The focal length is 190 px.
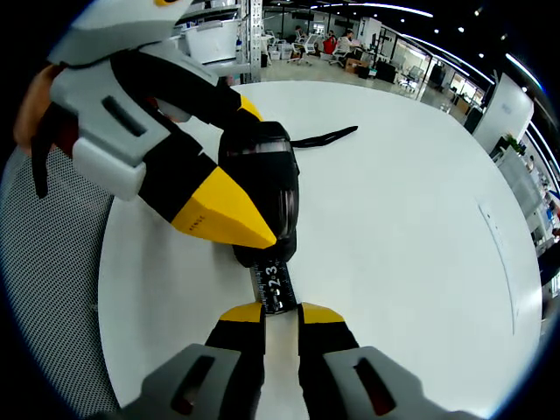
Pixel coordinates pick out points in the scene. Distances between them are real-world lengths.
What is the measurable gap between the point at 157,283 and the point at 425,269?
0.824 feet

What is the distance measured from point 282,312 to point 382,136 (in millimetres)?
294

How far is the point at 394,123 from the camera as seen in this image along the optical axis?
29.2cm

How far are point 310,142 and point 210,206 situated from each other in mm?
190

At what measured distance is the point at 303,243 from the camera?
15.2cm

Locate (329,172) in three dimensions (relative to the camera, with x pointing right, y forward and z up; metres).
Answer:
(0.052, 0.198, 0.048)

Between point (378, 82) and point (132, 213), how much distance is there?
15.113 feet

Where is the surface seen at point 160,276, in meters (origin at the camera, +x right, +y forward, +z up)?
(-0.105, 0.129, -0.052)

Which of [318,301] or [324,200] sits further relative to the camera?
[324,200]

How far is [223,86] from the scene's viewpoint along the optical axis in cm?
10.4

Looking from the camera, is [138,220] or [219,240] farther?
[138,220]

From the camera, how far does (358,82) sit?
261.2 cm

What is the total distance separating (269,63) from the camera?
2959 mm

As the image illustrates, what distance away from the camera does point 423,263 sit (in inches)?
5.62

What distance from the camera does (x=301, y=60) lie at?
3183mm

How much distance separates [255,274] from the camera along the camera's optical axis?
127 mm

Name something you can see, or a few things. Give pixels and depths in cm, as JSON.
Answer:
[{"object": "blade", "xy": [273, 283], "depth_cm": 12.3}]

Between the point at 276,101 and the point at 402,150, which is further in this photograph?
the point at 276,101
